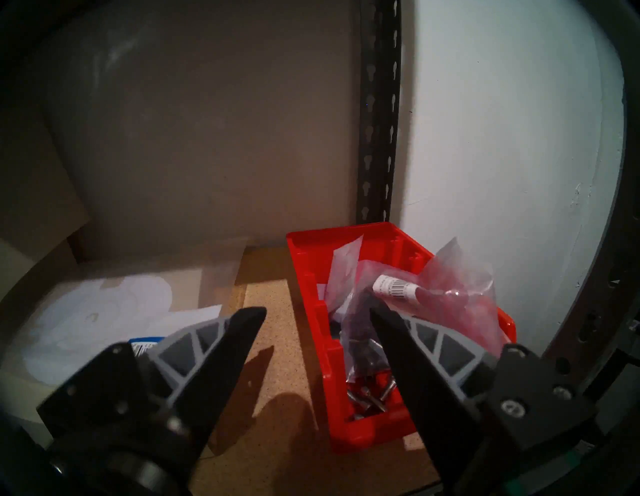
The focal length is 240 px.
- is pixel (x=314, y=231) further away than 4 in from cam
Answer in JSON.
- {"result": true}
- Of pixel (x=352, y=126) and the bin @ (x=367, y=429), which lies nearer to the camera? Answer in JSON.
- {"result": "bin @ (x=367, y=429)"}
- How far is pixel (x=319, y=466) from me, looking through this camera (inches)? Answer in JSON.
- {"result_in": 4.7}
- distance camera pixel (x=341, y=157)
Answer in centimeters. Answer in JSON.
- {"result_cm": 33.9}
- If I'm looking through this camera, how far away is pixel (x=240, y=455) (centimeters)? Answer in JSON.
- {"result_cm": 12.3}
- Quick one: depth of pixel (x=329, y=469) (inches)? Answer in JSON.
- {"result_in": 4.6}
